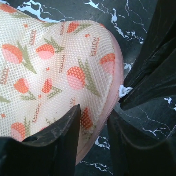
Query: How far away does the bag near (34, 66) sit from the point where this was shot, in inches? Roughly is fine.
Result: 8 inches
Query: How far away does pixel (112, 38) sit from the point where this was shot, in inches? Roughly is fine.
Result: 6 inches
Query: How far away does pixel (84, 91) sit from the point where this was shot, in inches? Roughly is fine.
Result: 6 inches
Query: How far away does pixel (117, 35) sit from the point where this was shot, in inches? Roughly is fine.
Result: 10 inches
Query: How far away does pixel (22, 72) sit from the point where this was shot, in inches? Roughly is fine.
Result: 8 inches
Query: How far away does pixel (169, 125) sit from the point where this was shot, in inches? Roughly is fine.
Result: 11 inches
